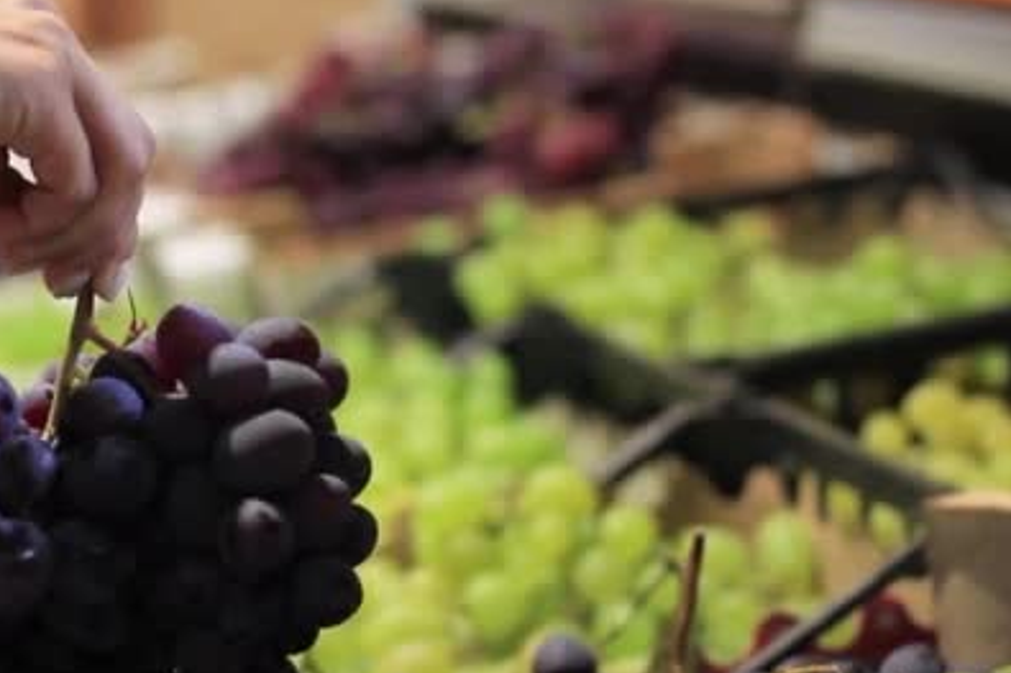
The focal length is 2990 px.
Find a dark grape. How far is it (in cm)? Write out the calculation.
Location: (264, 454)
Edges: (213, 467), (310, 438)
Size in the image = √((310 − 213)² + (467 − 438)²) = 101 px
Actual size ≈ 2.6 cm
Depth = focal length × actual size ÷ size in the image = 2990 × 2.6 ÷ 101 = 77.0 cm
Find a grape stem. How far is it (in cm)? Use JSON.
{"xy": [687, 617], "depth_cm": 90.3}
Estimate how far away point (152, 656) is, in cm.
77.0
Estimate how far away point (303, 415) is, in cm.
78.4
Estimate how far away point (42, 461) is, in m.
0.762
